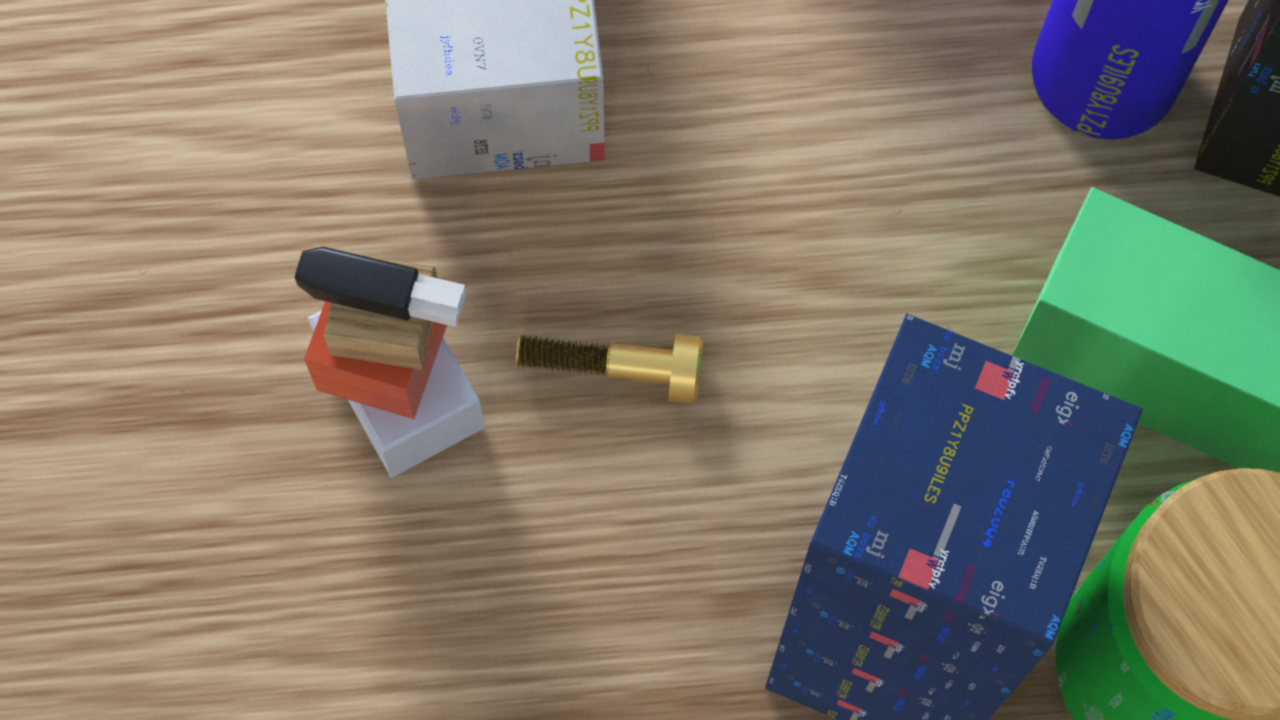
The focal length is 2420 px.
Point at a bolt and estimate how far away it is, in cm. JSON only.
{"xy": [621, 361], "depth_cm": 81.6}
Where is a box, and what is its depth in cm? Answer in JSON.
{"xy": [950, 534], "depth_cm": 60.5}
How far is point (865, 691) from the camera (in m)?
0.738
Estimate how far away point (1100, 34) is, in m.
0.788
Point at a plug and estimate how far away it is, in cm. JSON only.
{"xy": [378, 286], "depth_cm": 73.4}
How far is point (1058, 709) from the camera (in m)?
0.798
